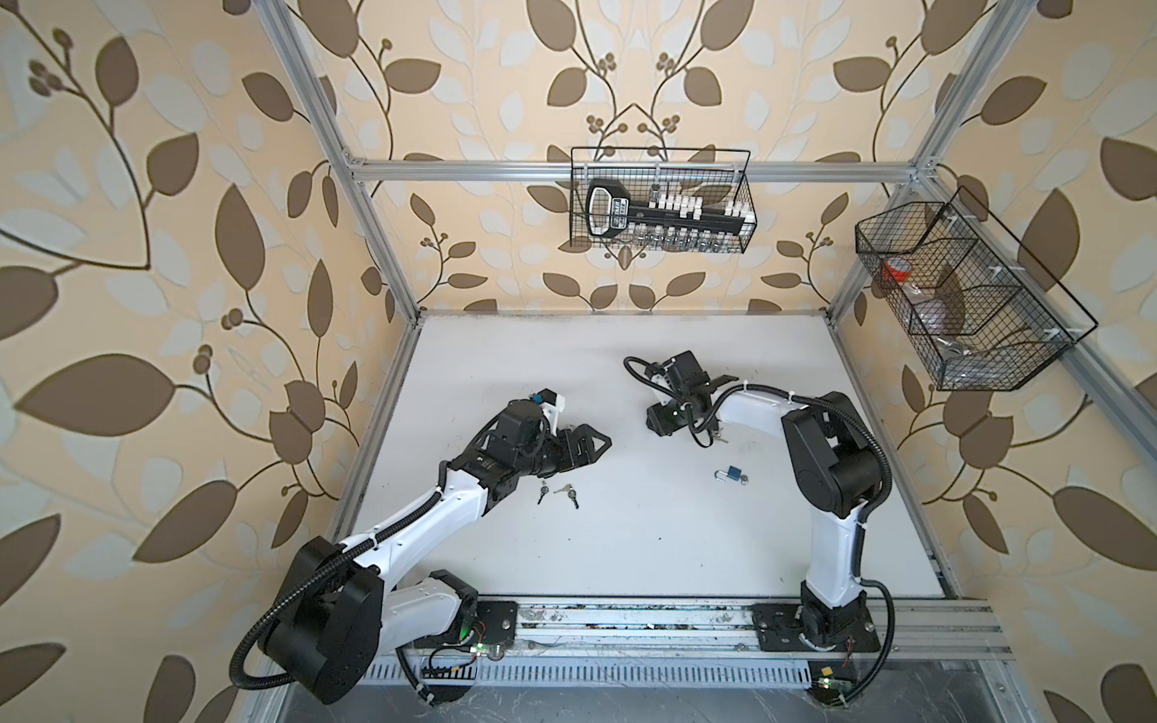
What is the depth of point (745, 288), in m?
1.205
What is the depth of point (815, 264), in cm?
112.6
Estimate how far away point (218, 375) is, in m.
0.643
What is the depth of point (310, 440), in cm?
85.1
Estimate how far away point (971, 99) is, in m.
0.810
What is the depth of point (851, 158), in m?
0.933
